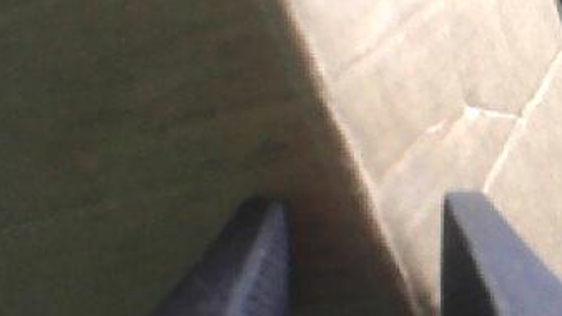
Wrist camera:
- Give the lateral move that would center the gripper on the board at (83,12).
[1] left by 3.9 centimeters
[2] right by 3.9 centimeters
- [1]
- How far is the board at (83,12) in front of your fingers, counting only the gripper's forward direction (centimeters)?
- 0.6 centimeters
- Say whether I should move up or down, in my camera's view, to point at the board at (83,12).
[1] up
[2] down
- [1]
